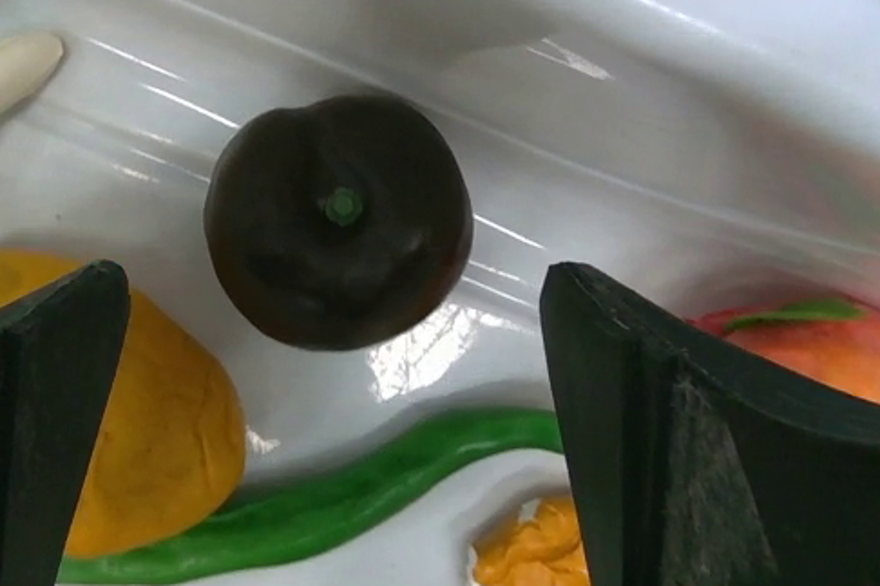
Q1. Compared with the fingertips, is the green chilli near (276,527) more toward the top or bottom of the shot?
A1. bottom

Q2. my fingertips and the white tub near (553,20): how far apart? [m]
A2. 0.076 m

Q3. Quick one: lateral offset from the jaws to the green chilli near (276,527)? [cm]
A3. 1.9 cm to the left

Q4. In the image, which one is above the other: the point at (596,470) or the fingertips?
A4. the fingertips

